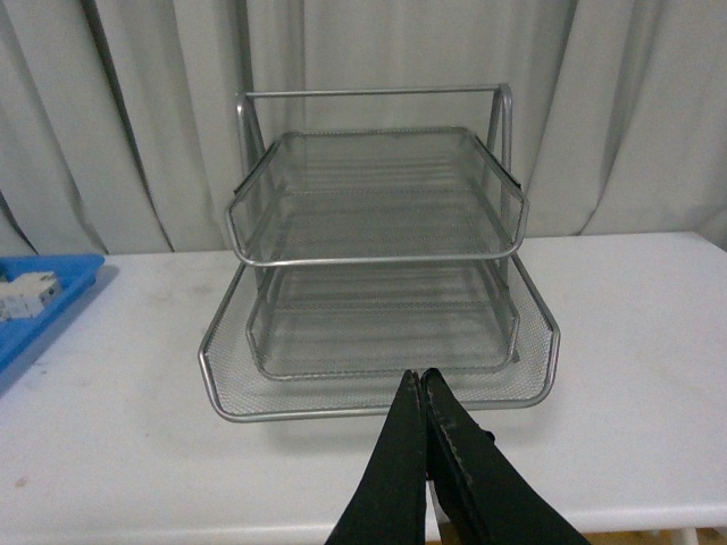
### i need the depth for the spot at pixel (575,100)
Around 0.631 m.

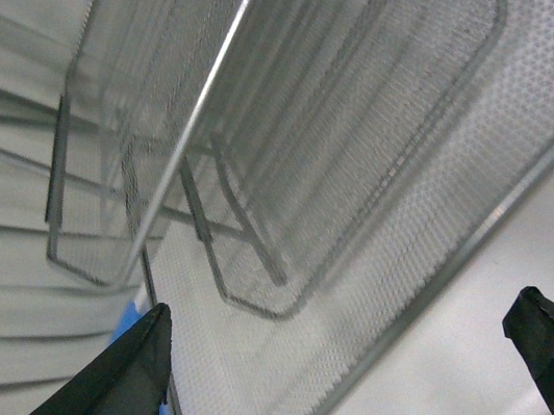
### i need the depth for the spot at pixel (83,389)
Around 0.072 m.

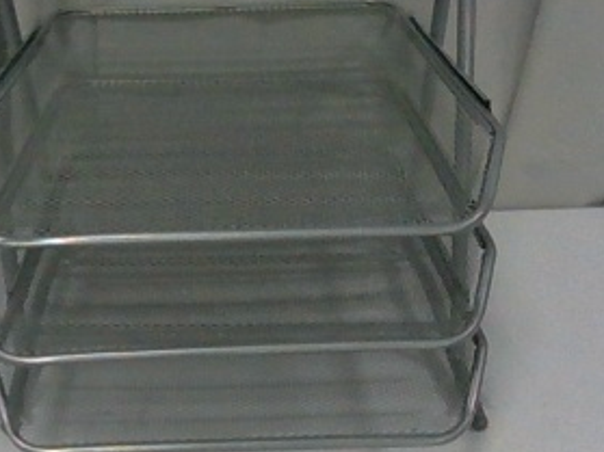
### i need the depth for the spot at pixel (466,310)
Around 0.475 m.

